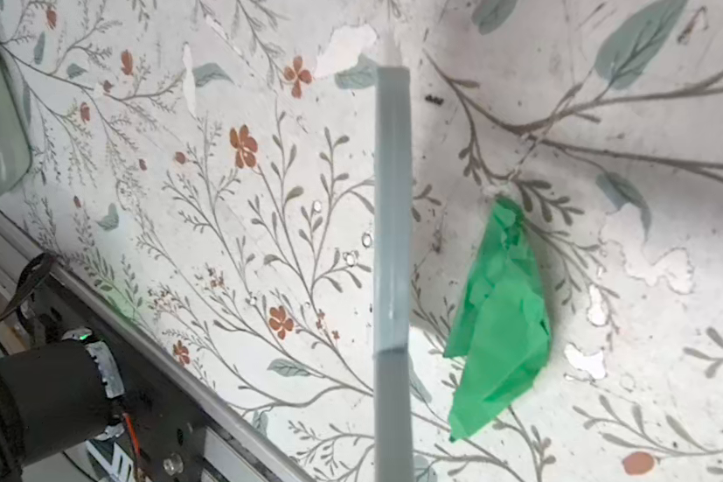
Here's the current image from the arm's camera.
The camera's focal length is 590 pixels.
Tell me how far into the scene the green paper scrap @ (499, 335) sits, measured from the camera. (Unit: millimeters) Roughly 196 mm from the viewpoint.
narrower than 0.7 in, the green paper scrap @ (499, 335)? nope
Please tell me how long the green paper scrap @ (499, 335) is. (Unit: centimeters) Probably 6.8 cm.
